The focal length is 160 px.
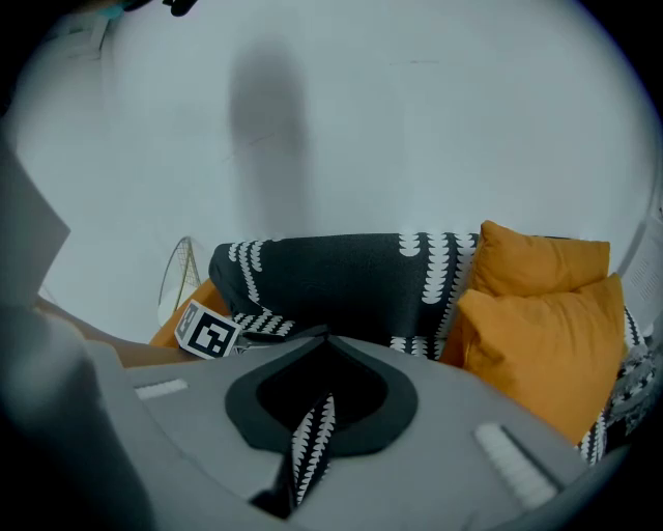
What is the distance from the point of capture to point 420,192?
0.972ft

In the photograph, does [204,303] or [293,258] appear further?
[204,303]

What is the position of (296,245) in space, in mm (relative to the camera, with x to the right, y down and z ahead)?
(-96, -51, 452)

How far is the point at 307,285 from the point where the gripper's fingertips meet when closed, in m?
0.36

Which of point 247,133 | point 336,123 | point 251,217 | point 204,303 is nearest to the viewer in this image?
point 336,123

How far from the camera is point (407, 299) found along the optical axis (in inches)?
14.35

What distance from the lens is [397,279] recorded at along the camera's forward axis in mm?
356

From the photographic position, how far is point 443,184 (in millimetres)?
267

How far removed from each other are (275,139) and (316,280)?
389 millimetres

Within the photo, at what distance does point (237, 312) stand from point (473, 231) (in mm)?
927

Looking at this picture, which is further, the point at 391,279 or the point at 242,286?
the point at 242,286

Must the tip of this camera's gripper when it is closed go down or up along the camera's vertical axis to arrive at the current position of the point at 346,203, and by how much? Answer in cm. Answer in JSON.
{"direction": "up", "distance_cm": 19.7}

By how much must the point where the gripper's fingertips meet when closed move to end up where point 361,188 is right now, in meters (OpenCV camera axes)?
(0.079, -0.223, 0.228)

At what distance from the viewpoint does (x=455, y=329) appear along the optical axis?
0.855 ft

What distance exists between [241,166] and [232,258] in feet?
1.12

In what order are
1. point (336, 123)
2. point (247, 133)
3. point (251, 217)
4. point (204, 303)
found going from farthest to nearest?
point (204, 303)
point (251, 217)
point (247, 133)
point (336, 123)

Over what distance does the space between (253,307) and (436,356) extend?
0.69 meters

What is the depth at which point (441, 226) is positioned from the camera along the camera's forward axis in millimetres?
319

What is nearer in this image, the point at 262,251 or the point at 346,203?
the point at 346,203

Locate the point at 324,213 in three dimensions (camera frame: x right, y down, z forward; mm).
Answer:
(-12, -130, 401)

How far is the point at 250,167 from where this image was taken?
37.6 cm

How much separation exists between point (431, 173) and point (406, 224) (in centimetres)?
12.7

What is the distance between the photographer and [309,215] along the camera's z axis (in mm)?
418

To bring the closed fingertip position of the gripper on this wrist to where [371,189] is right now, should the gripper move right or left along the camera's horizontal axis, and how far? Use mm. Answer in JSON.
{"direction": "right", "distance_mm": 102}

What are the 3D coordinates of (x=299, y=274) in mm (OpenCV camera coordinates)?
(-88, 35, 461)

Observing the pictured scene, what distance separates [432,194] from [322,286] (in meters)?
0.36

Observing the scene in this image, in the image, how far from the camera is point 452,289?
0.31 metres
